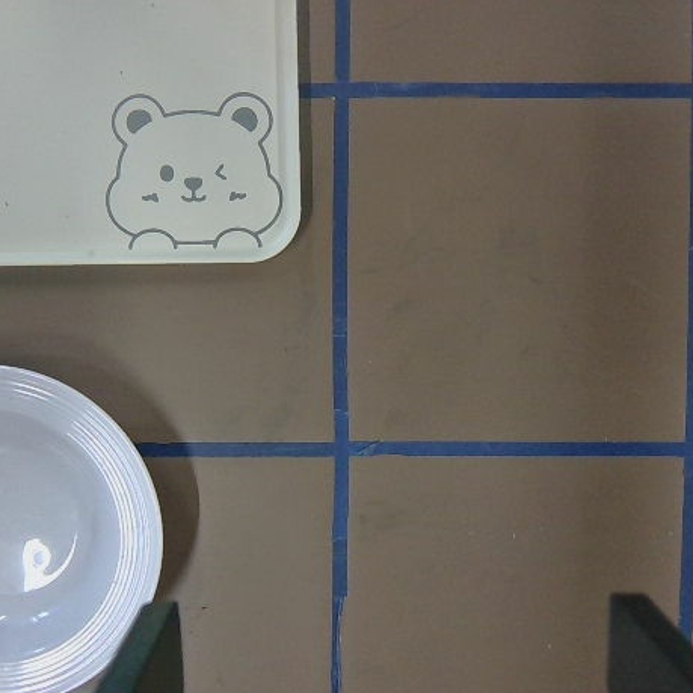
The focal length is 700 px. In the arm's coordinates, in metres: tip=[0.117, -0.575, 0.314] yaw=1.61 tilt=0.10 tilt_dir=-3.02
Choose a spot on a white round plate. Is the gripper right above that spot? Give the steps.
White round plate: at (8, 515)
Going straight down, the gripper lands at: (362, 450)
Gap right in the picture ≈ -0.240 m
Gap up in the picture ≈ -0.041 m
Picture right, in the arm's axes = (cos(yaw), sin(yaw)) = (cos(1.61), sin(1.61)) = (-0.039, 0.999)
Picture up, in the arm's axes = (-sin(yaw), cos(yaw)) = (-0.999, -0.039)
Move = gap right × picture right + gap up × picture up = -0.240 × (-0.039, 0.999) + (-0.041) × (-0.999, -0.039) = (0.050, -0.238) m
Goal = tip + move = (0.117, -0.575) + (0.050, -0.238) = (0.167, -0.813) m
Length of the move = √(0.050² + (-0.238)²) = 0.243 m
Lined up (within 0.02 m)? 0.243 ≥ 0.02, so no
